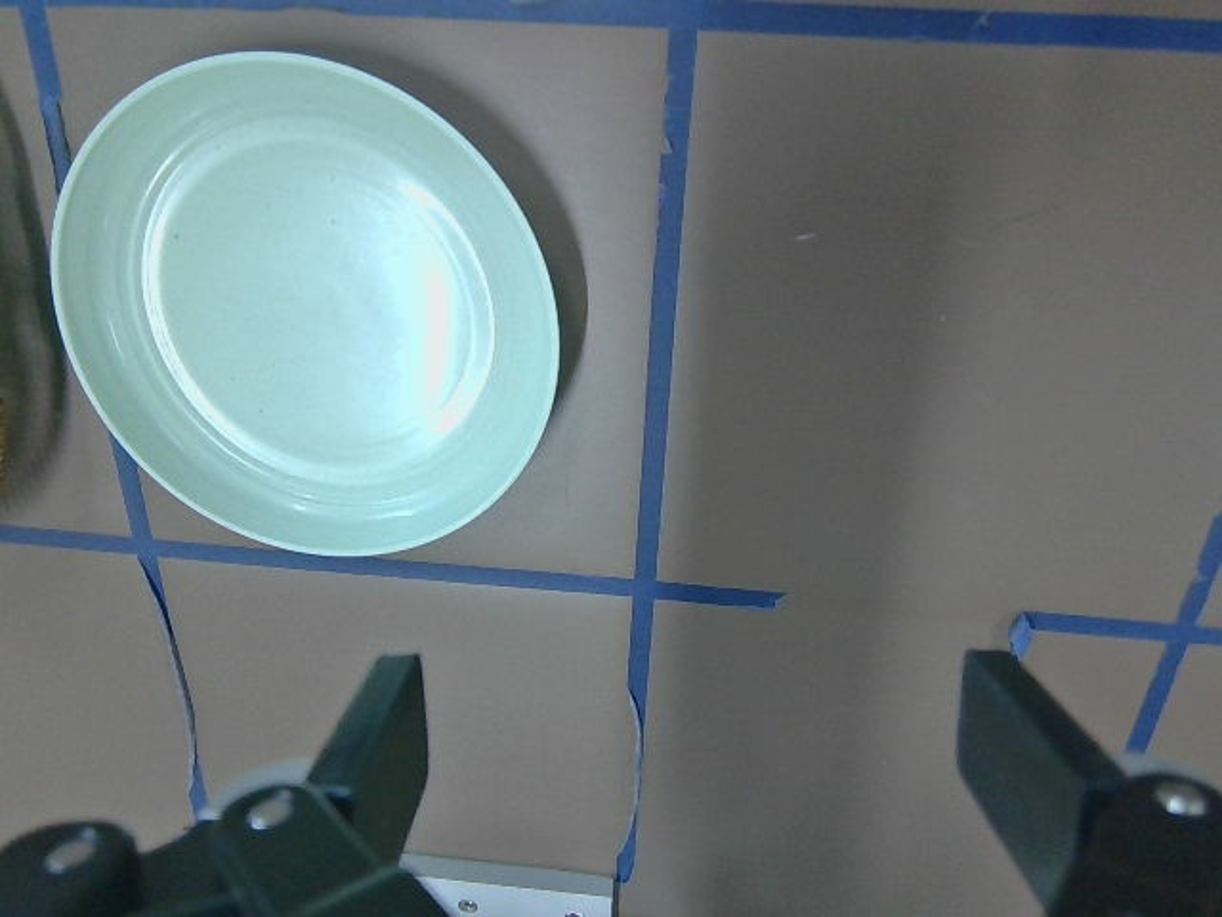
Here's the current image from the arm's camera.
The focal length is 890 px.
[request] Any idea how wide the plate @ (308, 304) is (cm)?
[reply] It measures about 19.7 cm.
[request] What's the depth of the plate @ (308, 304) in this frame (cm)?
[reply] 35.8 cm, roughly.
